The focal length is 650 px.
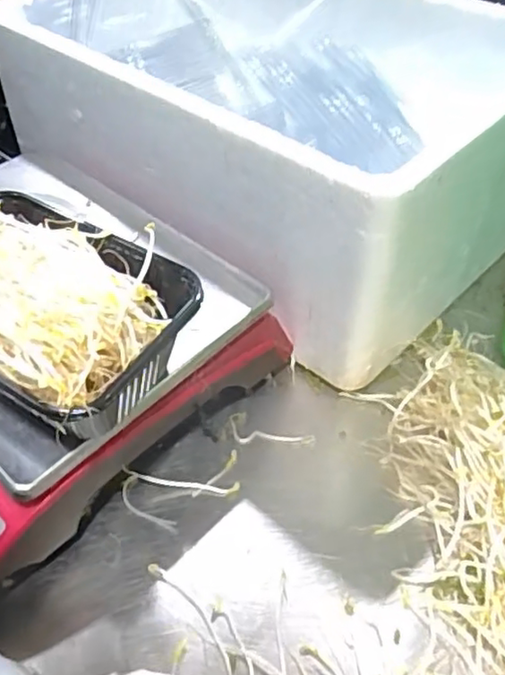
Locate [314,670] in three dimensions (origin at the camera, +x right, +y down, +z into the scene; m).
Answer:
(0.035, 0.195, 0.398)

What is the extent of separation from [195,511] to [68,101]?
1.267 ft

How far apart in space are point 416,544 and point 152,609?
178mm

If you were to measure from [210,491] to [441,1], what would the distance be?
0.473 metres

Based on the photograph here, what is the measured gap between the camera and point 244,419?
0.522m

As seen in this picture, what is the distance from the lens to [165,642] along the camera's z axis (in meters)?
0.409

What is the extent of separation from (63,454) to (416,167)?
27.6 centimetres

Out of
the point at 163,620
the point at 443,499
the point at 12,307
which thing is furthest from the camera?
the point at 443,499

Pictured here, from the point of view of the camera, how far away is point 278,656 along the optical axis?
403 mm

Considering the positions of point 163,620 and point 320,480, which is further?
point 320,480

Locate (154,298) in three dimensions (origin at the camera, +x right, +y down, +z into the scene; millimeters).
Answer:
(-61, -24, 394)

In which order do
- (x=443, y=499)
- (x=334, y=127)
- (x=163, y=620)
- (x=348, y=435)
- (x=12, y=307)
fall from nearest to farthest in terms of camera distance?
(x=12, y=307), (x=163, y=620), (x=443, y=499), (x=348, y=435), (x=334, y=127)

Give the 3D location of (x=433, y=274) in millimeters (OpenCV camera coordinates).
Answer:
(139, -49, 514)

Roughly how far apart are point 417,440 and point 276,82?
0.345 m

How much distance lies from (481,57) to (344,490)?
0.401 m

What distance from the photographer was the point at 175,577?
435 mm

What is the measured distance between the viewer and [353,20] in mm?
629

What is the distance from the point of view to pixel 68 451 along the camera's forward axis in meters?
0.379

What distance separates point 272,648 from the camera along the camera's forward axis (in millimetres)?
406

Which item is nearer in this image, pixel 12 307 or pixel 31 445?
pixel 12 307

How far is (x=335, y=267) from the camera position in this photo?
1.496ft

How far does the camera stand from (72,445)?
14.96 inches
